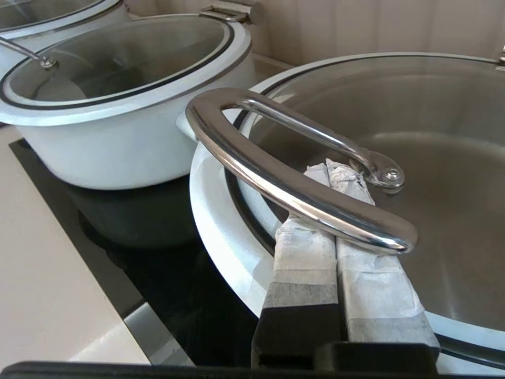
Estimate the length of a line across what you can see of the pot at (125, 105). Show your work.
True size ≈ 27.5 cm
Edges: (18, 129), (254, 78)
Apparent size = √((254 − 18)² + (129 − 78)²) = 241 px
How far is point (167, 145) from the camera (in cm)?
37.8
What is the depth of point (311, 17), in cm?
51.4
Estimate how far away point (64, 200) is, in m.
0.408
